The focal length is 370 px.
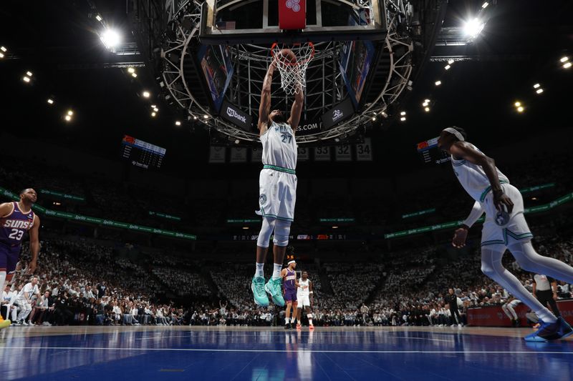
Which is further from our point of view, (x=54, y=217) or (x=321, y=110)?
(x=54, y=217)

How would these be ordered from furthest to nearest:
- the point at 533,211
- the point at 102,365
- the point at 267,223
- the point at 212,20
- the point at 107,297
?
the point at 533,211
the point at 107,297
the point at 212,20
the point at 267,223
the point at 102,365

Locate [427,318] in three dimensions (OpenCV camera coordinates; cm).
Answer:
(749, 683, 1978)

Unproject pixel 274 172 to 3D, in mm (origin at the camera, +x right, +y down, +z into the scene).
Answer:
(-144, -217, 4512)

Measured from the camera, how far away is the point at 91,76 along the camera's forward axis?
23.0 m

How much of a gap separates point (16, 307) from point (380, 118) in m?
16.1

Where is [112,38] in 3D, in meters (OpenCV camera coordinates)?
(-6.71, -5.84, 14.29)

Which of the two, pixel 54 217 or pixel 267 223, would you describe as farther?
pixel 54 217

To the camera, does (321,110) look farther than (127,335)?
Yes

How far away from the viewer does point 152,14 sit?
1214cm

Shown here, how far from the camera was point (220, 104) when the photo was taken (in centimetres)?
1406

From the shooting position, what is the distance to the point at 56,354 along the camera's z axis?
130 inches

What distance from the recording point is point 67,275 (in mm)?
21734

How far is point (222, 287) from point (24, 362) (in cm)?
3049

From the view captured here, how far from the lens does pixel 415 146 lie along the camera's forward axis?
34.1m

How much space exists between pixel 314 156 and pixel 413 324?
14.9 m

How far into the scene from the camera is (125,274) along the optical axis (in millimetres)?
28875

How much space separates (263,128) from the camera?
15.4ft

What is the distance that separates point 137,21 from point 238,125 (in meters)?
5.23

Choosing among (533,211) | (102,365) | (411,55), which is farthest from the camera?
(533,211)

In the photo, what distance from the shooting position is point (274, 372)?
2344 mm

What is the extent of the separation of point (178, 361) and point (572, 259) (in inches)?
836

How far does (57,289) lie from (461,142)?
1800cm
